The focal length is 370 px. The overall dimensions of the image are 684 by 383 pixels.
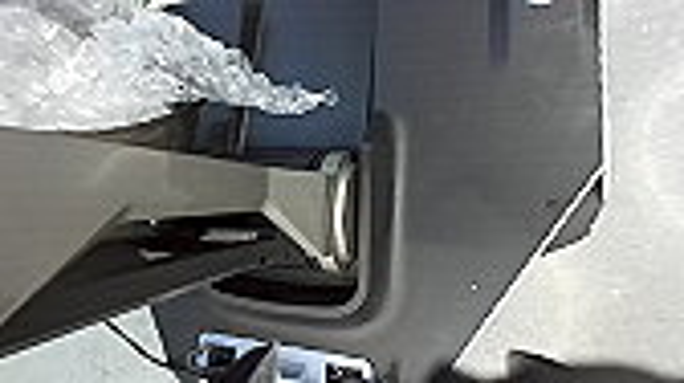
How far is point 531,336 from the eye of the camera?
2.004 feet

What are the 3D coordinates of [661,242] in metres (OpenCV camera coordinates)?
(0.496, 0.079, 0.567)

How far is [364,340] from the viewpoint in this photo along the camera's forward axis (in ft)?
1.255

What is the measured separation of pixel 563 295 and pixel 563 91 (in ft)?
1.268

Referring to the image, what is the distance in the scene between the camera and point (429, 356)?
0.357 metres

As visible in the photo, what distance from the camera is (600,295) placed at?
0.577 meters

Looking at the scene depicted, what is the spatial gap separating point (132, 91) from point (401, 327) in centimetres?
31.6

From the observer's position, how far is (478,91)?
1.238 feet

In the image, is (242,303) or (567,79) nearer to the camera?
(567,79)

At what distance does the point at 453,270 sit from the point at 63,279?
0.313 meters

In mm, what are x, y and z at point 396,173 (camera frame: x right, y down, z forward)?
(58, -19, 378)

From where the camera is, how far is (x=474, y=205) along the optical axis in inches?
14.29

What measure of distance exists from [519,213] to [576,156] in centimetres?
7.3

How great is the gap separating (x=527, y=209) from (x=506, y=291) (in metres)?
0.080

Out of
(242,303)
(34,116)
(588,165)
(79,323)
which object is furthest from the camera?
(242,303)

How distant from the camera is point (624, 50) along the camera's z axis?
1.811ft

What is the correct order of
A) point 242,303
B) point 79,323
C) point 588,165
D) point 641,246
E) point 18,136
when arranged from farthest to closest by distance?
1. point 641,246
2. point 242,303
3. point 588,165
4. point 79,323
5. point 18,136

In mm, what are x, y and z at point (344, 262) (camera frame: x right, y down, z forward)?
(3, 65, 336)

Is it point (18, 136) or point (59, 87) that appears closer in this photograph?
point (18, 136)

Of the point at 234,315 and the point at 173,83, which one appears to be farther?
the point at 234,315

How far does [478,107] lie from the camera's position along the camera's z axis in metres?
0.376

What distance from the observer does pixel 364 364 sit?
1.200ft

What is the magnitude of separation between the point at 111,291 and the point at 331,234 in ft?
0.601
